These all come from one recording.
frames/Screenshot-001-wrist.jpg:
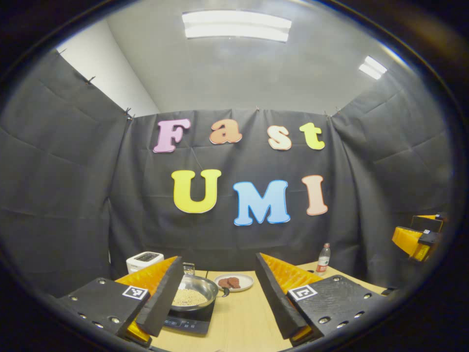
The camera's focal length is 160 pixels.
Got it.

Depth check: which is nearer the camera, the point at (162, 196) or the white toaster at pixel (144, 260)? white toaster at pixel (144, 260)
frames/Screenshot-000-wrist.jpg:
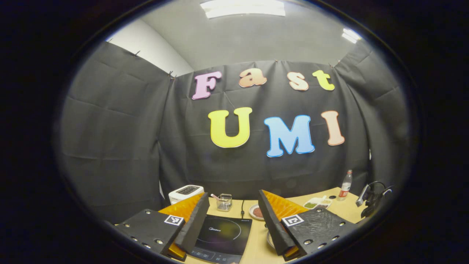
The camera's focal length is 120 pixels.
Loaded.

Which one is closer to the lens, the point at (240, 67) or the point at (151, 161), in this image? point at (151, 161)
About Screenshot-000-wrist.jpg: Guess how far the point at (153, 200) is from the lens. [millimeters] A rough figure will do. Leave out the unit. 652
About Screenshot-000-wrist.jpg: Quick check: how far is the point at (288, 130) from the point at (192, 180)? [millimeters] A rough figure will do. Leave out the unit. 891
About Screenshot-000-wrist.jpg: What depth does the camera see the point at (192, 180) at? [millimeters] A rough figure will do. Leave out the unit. 858
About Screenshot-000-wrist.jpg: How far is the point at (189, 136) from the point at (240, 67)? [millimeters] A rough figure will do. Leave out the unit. 937
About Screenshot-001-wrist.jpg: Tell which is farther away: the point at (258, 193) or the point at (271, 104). point at (271, 104)
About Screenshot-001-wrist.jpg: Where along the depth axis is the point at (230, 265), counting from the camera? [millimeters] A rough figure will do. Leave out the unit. 881
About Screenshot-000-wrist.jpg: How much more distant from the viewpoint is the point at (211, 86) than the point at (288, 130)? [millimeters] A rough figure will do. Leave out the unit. 212
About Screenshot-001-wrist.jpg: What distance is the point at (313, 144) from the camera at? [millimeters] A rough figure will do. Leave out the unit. 1210
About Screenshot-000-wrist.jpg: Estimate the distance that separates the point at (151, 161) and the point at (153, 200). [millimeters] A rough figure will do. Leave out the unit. 393
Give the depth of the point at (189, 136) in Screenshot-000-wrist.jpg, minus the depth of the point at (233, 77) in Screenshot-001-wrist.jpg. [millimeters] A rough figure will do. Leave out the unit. -1074
